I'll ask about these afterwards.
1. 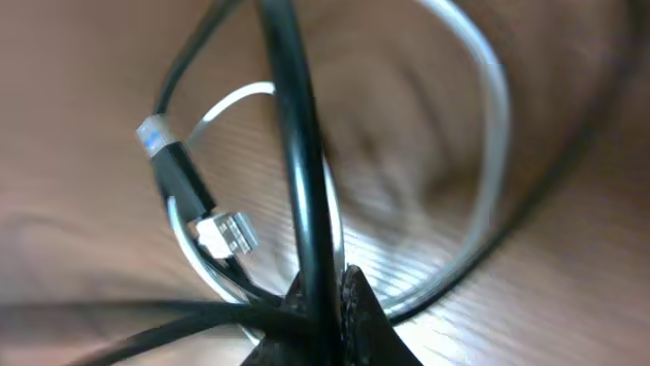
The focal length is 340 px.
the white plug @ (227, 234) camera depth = 12.3 centimeters
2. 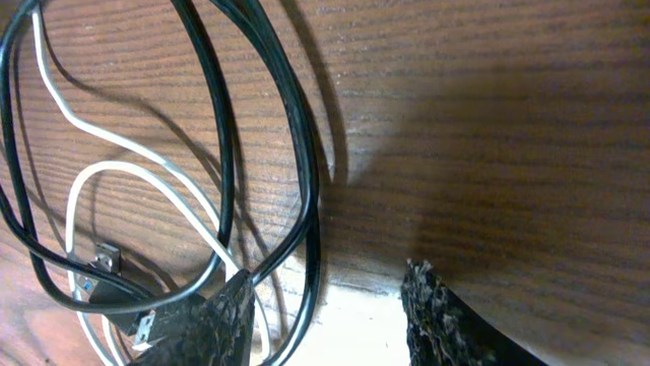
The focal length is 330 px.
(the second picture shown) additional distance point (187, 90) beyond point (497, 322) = 3.3 centimeters
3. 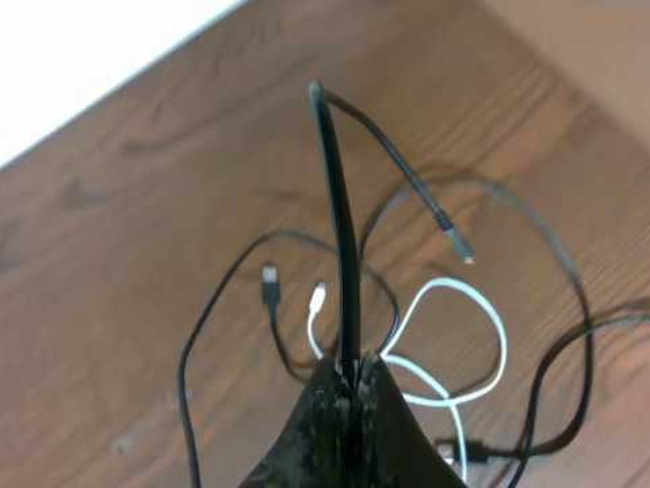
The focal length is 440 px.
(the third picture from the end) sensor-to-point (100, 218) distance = 23.1 centimeters
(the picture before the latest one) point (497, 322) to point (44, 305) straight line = 23.8 centimeters
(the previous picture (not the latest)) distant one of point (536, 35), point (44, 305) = point (44, 305)
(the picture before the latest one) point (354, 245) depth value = 10.3 centimeters
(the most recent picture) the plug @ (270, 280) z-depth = 40.6 centimeters
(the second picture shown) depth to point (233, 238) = 12.3 centimeters
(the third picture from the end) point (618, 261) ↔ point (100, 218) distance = 28.5 centimeters
